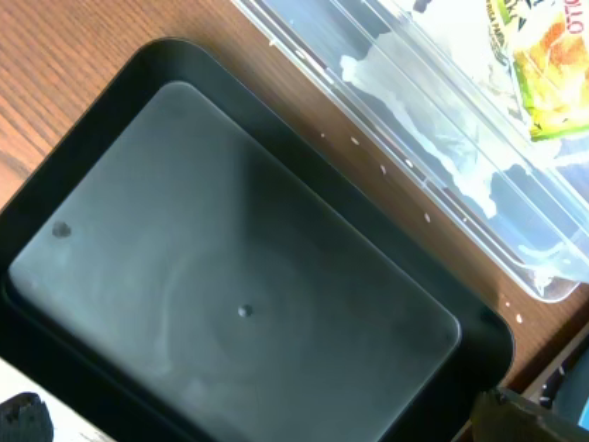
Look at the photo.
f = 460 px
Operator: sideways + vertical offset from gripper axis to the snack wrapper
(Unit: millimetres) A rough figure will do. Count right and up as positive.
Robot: 157, 71
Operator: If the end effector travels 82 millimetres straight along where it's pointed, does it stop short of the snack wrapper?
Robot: Yes
